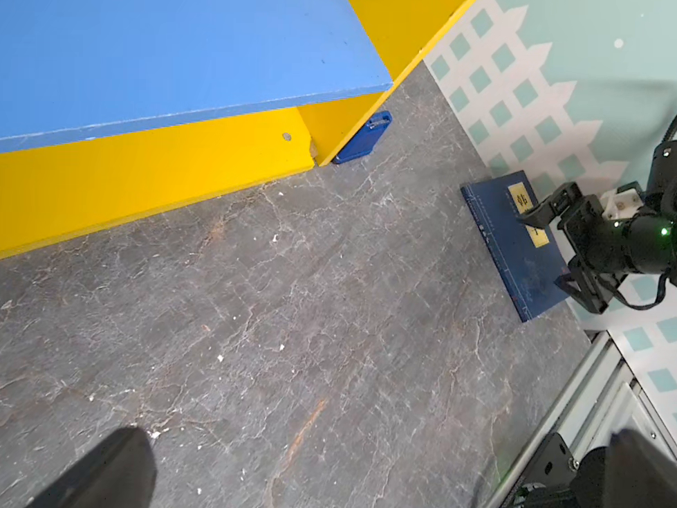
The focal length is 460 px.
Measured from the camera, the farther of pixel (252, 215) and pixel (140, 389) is pixel (252, 215).
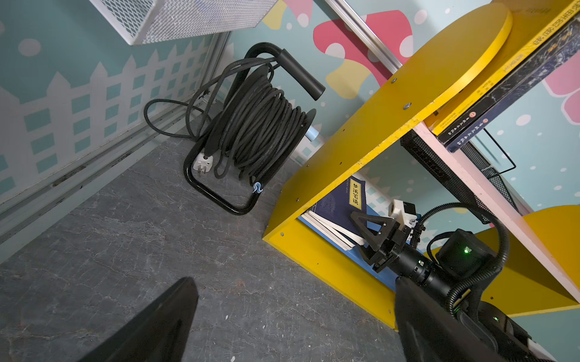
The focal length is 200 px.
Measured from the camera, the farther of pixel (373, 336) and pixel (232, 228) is pixel (373, 336).
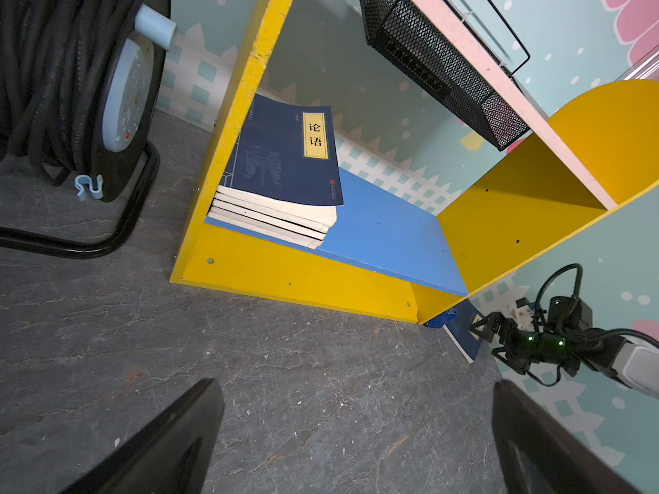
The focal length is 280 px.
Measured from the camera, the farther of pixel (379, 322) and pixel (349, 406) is pixel (379, 322).
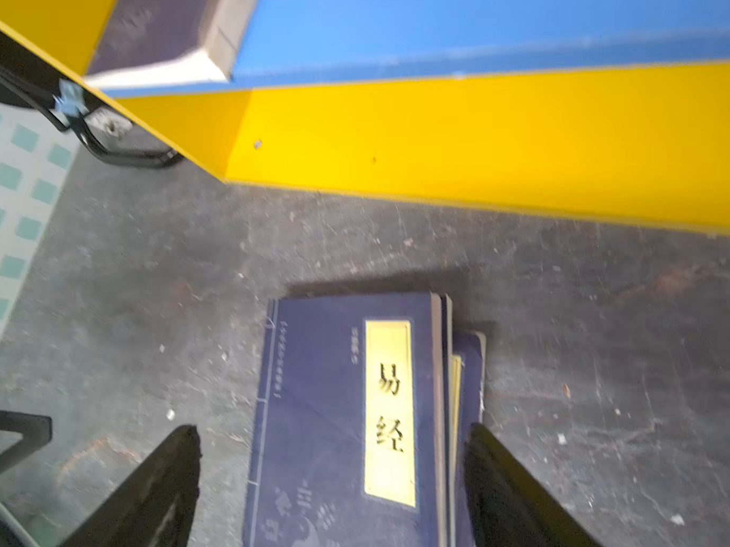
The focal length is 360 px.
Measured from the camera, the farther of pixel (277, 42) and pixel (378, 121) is pixel (378, 121).
